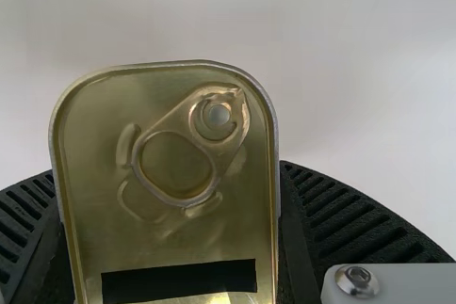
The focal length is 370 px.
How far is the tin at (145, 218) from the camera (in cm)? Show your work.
Actual size ≈ 5.3 cm
Edge pixels: (63, 221), (279, 215)
Size in the image = √((279 - 63)² + (221 - 215)²) = 216 px
Depth = focal length × actual size / size in the image = 370 × 5.3 / 216 = 9.1 cm
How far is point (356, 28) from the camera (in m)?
0.223
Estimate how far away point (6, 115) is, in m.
0.229
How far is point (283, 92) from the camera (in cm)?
22.5
